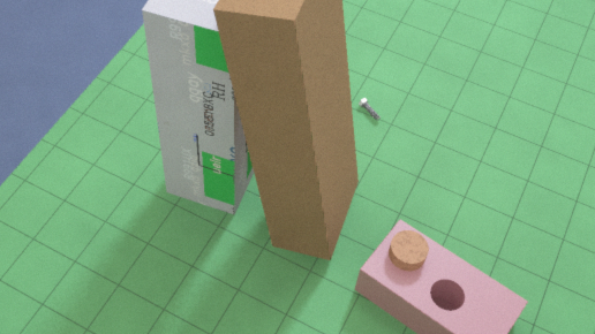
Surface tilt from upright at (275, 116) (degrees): 0 degrees
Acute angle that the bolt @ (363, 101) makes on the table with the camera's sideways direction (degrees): 55 degrees
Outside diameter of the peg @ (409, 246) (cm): 2.7 centimeters
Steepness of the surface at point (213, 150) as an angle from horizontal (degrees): 90 degrees
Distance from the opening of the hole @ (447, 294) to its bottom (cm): 3.1 centimeters
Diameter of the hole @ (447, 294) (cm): 2.4 centimeters
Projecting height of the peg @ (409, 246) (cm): 1.2 centimeters
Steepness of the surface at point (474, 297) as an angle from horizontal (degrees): 0 degrees
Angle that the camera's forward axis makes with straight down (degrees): 35 degrees
